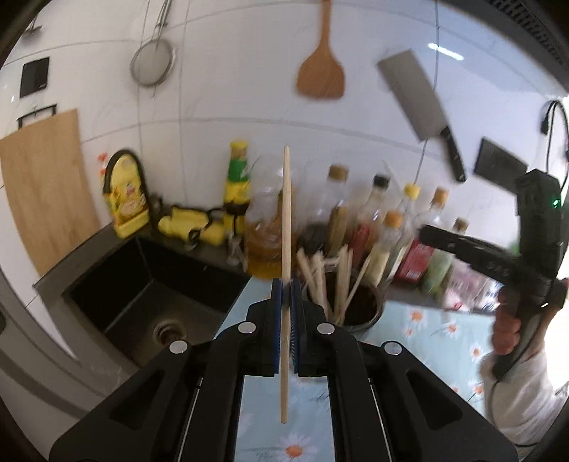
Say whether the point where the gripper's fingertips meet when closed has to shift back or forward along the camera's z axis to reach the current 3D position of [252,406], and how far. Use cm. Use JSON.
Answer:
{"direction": "forward", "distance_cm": 11.7}

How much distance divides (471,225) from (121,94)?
3.388 ft

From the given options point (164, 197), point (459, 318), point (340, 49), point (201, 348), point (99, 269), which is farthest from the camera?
point (164, 197)

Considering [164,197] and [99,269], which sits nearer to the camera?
[99,269]

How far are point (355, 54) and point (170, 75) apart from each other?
1.565 feet

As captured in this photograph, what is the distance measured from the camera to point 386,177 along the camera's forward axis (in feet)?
1.255

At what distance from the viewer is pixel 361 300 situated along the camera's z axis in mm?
286

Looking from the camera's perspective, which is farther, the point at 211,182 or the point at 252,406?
the point at 211,182

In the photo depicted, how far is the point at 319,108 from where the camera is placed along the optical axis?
394mm

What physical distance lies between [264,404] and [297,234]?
1.063ft

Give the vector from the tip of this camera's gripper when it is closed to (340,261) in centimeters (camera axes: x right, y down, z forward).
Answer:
(7.7, 0.5, 15.4)

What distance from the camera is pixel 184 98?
18.11 inches

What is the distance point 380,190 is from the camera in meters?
0.388

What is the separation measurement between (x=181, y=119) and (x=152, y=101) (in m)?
0.143

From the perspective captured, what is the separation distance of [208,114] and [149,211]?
31.7 centimetres

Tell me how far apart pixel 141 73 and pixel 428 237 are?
0.716 m

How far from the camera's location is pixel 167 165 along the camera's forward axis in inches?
23.17

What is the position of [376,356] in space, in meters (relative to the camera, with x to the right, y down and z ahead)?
(0.034, 0.046, 0.066)

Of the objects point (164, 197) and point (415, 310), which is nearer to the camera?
point (415, 310)

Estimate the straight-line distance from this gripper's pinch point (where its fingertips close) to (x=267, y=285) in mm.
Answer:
349

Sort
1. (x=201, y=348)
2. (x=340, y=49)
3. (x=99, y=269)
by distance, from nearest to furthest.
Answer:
(x=201, y=348) < (x=340, y=49) < (x=99, y=269)

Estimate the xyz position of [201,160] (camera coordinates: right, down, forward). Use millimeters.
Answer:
(-223, -192, 543)

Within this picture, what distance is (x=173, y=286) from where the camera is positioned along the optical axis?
24.76 inches

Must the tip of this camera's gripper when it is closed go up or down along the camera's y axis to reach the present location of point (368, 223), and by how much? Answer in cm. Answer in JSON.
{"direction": "up", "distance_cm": 5.2}

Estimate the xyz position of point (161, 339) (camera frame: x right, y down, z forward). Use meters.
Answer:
(-0.345, 0.307, 0.495)

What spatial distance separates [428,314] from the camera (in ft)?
1.324

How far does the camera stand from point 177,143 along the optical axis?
1.760ft
